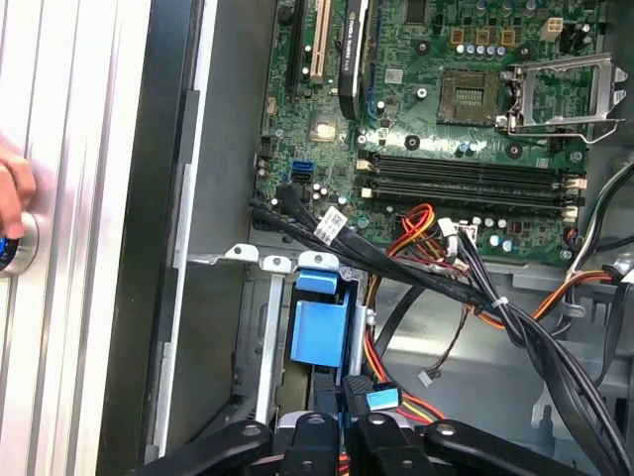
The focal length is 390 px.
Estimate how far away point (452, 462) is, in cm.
10.1
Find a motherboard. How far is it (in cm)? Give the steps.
Position in the image: (403, 104)
Endpoints: (268, 96), (595, 135)
Size in pixels = √((595 - 268)² + (135 - 96)²) = 329 px
Real size ≈ 24.4 cm
Depth = focal length · real size / size in pixels = 390 · 24.4 / 329 = 28.9 cm
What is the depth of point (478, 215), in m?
0.29
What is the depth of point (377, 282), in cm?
25.7
